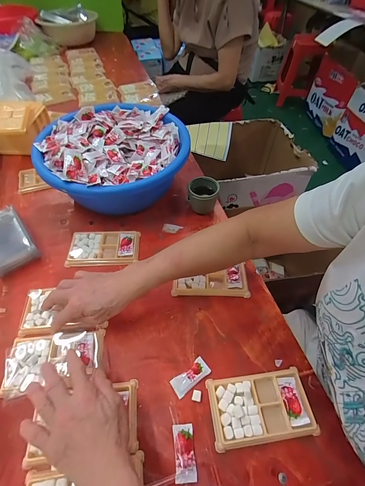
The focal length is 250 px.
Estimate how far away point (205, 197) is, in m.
0.525
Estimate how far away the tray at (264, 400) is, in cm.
34.3
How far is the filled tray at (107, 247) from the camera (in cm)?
50.1
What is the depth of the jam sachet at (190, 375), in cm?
36.5
